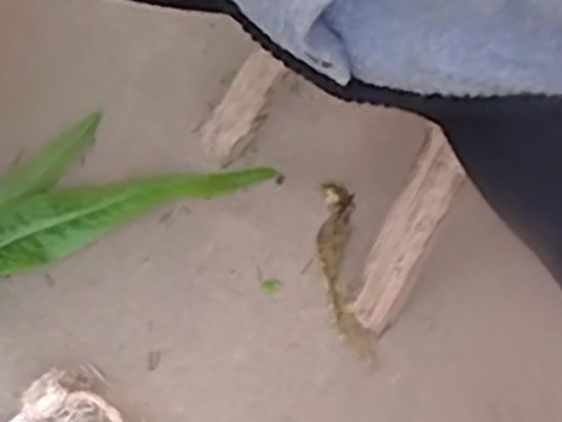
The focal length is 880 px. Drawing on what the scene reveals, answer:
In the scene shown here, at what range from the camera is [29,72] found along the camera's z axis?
0.751 metres

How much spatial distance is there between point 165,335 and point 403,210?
0.206 metres

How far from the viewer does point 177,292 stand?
0.692m

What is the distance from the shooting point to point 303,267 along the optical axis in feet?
2.350

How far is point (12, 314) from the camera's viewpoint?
2.156 ft

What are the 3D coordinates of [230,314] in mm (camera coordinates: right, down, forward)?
(-40, 82, 688)

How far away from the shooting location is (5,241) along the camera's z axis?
664mm

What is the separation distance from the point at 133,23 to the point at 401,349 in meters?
0.381

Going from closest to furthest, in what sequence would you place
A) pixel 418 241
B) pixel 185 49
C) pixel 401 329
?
1. pixel 418 241
2. pixel 401 329
3. pixel 185 49

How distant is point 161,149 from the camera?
0.750m

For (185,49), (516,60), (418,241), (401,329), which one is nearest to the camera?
(516,60)

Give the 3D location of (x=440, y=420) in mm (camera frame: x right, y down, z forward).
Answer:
(119, 158, 667)

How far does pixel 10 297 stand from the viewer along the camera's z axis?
662 mm

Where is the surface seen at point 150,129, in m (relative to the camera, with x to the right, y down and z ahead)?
(-0.114, -0.071, 0.761)

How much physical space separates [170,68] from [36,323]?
271 millimetres

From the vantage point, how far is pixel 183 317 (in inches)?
26.78

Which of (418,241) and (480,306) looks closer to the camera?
(418,241)

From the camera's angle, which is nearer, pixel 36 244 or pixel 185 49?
pixel 36 244

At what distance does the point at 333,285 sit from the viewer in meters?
0.696

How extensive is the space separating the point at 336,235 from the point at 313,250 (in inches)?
0.96

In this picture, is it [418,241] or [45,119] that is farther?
[45,119]

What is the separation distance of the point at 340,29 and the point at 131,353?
1.214 feet

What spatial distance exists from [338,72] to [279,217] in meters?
0.373
